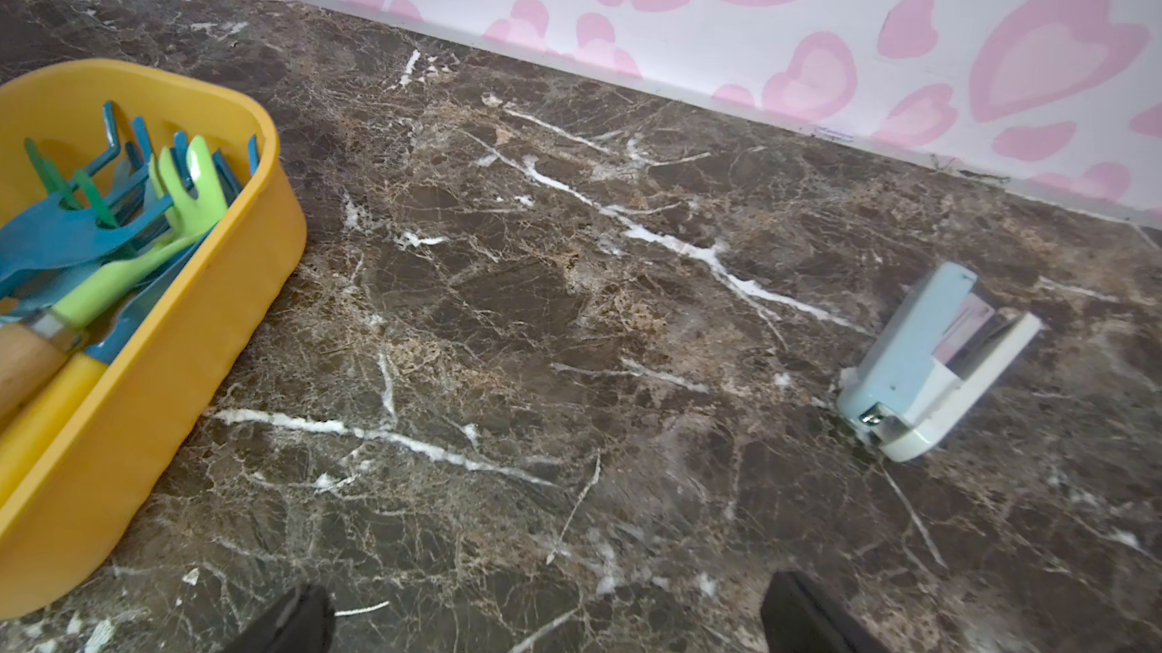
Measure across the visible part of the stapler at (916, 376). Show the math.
Physical size ≈ 9.4 cm
Opposite edges: (863, 438), (983, 300)
Apparent size = √((983 − 863)² + (438 − 300)²) = 183 px
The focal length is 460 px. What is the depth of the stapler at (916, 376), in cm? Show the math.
Depth = focal length × physical size / apparent size = 460 × 9.4 / 183 = 23.6 cm
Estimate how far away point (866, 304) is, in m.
0.266
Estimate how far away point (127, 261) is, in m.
0.225
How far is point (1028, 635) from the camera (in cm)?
19.7
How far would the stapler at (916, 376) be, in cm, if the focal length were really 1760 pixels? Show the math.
Depth = focal length × physical size / apparent size = 1760 × 9.4 / 183 = 90.4 cm
